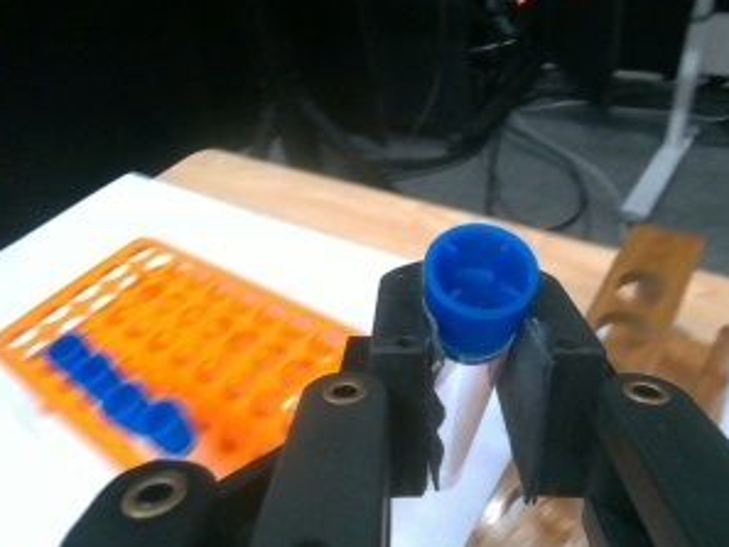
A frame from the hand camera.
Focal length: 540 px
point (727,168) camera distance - 1.422m
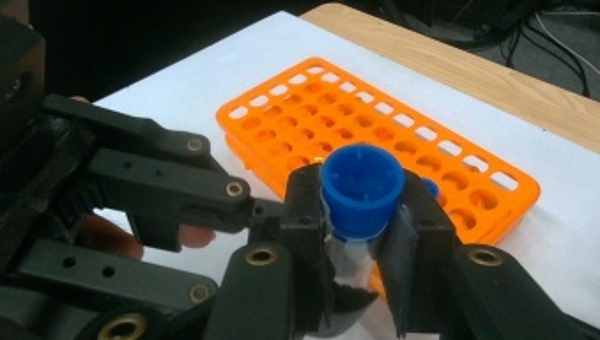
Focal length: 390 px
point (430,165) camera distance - 0.277m
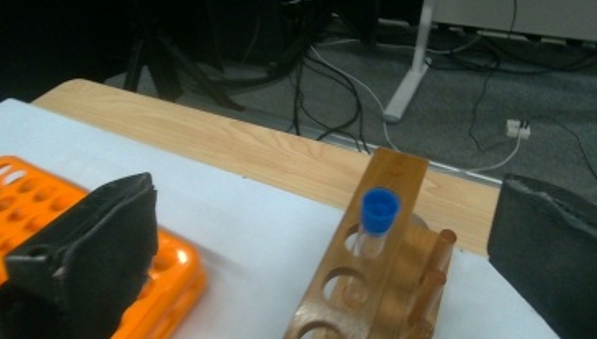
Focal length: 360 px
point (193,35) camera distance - 1.438m
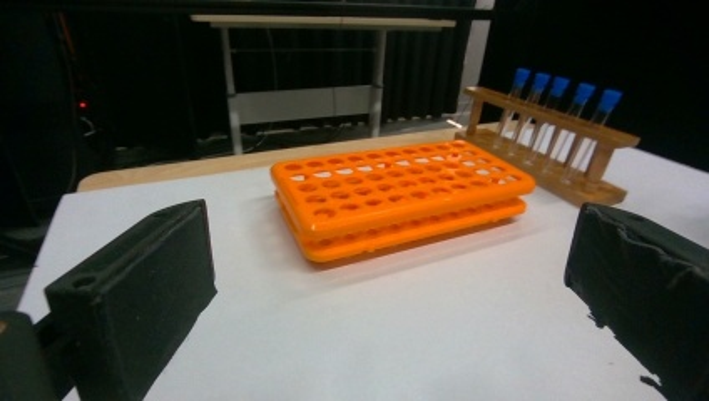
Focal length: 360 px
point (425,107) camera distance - 2.733m
